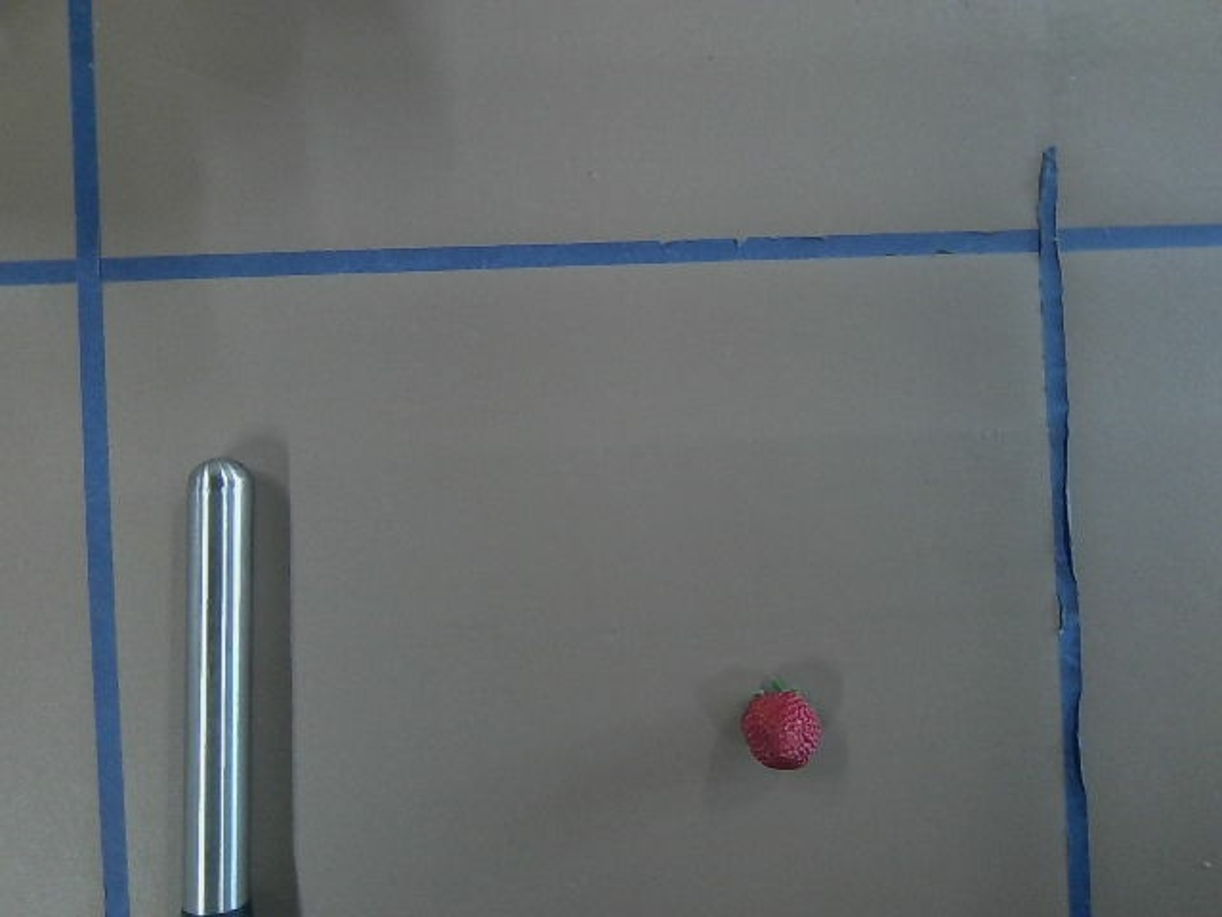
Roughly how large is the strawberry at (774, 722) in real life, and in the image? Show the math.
True span: about 3.1 cm
Endpoints: (751, 699), (809, 757)
Span in pixels = sqrt((809 - 751)^2 + (757 - 699)^2) = 82 px
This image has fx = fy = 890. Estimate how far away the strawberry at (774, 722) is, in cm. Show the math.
Depth = focal length * true span / span in pixels = 890 * 3.1 / 82 = 33.6 cm
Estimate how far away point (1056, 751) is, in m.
0.377
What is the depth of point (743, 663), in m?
0.371
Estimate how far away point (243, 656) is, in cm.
34.3
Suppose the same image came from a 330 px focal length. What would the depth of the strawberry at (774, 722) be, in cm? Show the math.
Depth = focal length * true span / span in pixels = 330 * 3.1 / 82 = 12.5 cm
